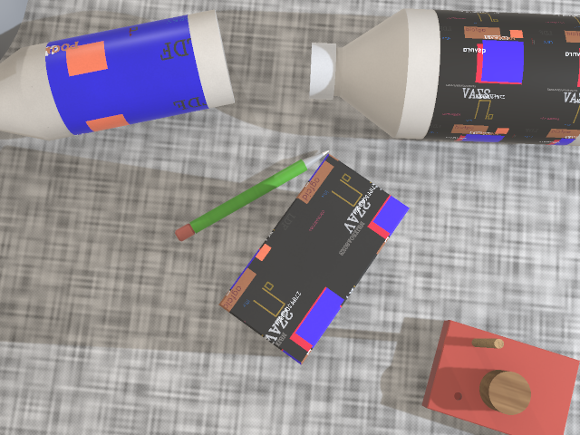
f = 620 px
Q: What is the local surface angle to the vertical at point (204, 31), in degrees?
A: 80°
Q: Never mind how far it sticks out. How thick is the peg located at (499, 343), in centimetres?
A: 0.5 centimeters
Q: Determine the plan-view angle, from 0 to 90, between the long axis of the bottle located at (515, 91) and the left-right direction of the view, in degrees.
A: 3°
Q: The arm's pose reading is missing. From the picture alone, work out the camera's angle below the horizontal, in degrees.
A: 79°
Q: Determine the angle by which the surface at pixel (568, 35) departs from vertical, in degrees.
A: 74°
